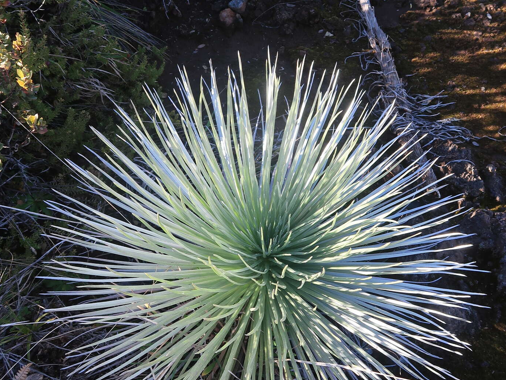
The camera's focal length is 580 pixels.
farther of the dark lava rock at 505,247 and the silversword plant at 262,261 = the dark lava rock
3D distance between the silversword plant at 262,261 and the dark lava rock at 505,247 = 40.0 cm
